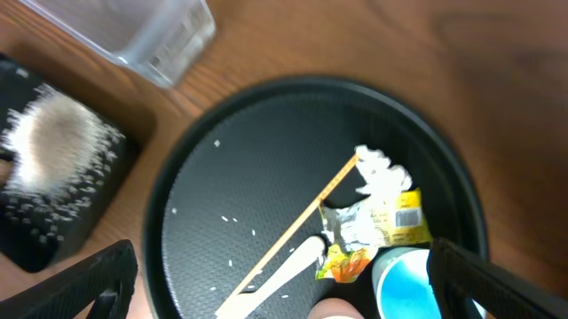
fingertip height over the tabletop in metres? 0.23 m.
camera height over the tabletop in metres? 0.33 m.
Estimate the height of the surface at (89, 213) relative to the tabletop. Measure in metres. 0.02 m.
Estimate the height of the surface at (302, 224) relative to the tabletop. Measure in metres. 0.00 m.
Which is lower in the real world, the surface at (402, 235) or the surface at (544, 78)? The surface at (544, 78).
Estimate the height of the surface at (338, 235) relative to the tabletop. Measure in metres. 0.04 m.
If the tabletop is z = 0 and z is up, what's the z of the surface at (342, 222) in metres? 0.03 m.
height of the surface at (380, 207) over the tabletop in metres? 0.03 m.
